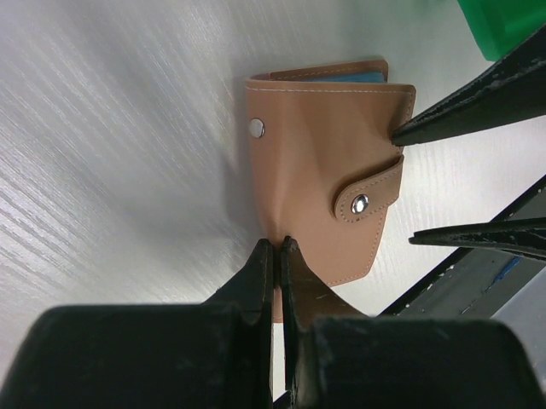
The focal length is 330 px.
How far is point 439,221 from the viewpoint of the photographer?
0.223 meters

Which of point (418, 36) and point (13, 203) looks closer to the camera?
point (13, 203)

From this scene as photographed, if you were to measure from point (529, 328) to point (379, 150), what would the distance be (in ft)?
1.311

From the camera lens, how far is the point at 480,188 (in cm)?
22.8

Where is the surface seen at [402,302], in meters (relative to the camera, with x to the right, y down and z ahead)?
(0.092, 0.072, 0.244)

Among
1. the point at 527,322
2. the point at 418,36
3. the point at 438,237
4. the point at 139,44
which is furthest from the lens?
the point at 527,322

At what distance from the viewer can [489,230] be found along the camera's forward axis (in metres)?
0.110

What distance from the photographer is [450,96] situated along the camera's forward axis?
11.9 centimetres

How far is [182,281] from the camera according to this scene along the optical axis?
0.146 metres

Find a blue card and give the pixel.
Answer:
(363,77)

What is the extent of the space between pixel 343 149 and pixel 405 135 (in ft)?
0.088

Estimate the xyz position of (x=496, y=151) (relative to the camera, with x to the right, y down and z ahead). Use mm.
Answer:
(144, -35, 217)

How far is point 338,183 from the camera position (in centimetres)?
14.2

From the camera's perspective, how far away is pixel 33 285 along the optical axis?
0.117m

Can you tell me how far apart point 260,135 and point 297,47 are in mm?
38

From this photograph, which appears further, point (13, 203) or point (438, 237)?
point (438, 237)

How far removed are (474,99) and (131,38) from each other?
112 mm

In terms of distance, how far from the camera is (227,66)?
0.116 metres
